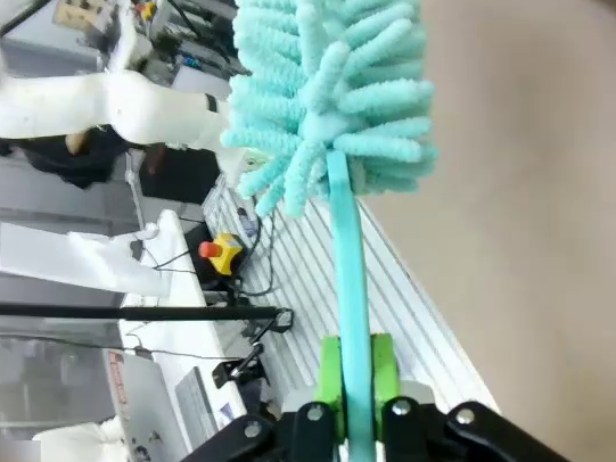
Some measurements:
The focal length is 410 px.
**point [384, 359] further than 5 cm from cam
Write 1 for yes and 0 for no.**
1

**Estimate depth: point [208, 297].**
100.6 cm

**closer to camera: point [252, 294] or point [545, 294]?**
point [545, 294]

